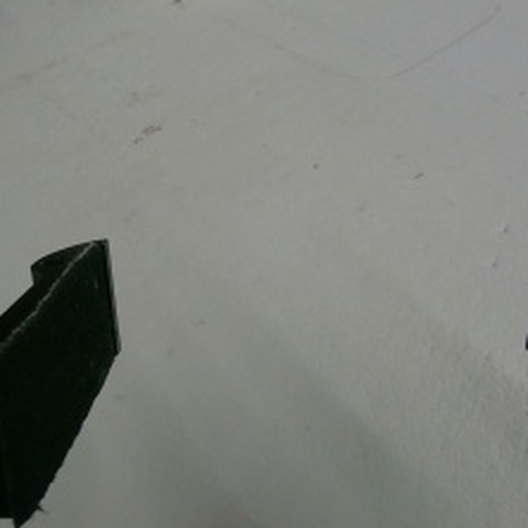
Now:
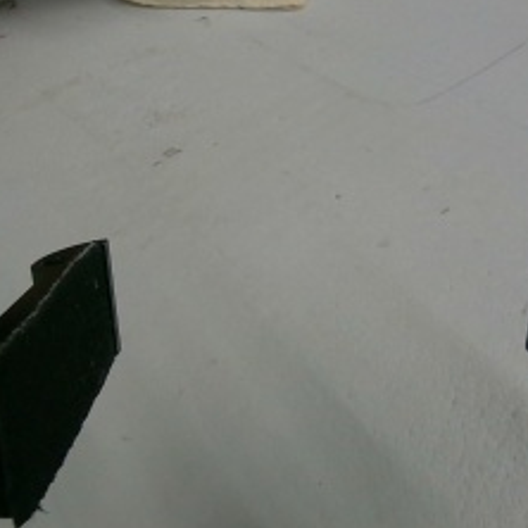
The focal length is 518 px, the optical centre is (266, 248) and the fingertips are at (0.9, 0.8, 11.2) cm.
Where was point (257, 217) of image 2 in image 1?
[238, 188]
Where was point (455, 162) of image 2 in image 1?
[427, 131]
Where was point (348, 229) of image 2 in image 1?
[326, 196]
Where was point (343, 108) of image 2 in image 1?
[316, 82]
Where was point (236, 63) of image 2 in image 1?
[209, 40]
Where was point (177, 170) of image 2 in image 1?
[157, 146]
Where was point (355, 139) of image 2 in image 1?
[330, 111]
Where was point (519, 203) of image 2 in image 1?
[489, 167]
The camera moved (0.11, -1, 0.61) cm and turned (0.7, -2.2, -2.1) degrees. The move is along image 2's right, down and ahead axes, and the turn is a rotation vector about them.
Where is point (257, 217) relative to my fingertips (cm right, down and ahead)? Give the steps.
Match in image 1: (238, 188)
Lens distortion: small
With the camera's turn undone = (238, 188) rotated by (-0.7, 2.2, 2.1) degrees = (260, 194)
Disparity in y = 194 - 217 = -23 px
Pixels from centre = 194 - 248 = -54 px
Depth = (focal length · move down - pixels from centre · move ahead) / disparity = (518 · (-1) - (-54) · 0.61) / (-23) = (-518 - (-32.94)) / (-23) = -485.06 / (-23) = 21.1 cm
Right of the camera = (x - centre x) · depth / focal length = (257 - 266) · 21.1 / 518 = -0.4 cm
Down from the camera = (y - centre y) · depth / focal length = (217 - 248) · 21.1 / 518 = -1.3 cm
Offset = (right, down, depth) - fingertips = (-0.4, -1.3, 21.1) - (0.9, 0.8, 11.2) = (-1.3, -2.1, 9.9) cm
Between the fingers? no
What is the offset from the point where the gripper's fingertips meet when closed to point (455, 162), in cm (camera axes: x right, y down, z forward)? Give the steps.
Match in image 1: (427, 131)
Lens distortion: small
With the camera's turn undone = (427, 131) rotated by (-0.7, 2.2, 2.1) degrees = (453, 143)
Disparity in y = 143 - 162 = -19 px
Pixels from centre = 143 - 248 = -105 px
Depth = (focal length · move down - pixels from centre · move ahead) / disparity = (518 · (-1) - (-105) · 0.61) / (-19) = (-518 - (-64.05)) / (-19) = -453.95 / (-19) = 23.9 cm
Right of the camera = (x - centre x) · depth / focal length = (455 - 266) · 23.9 / 518 = 8.7 cm
Down from the camera = (y - centre y) · depth / focal length = (162 - 248) · 23.9 / 518 = -4.0 cm
Offset = (right, down, depth) - fingertips = (8.7, -4.0, 23.9) - (0.9, 0.8, 11.2) = (7.8, -4.8, 12.7) cm
Between the fingers? no
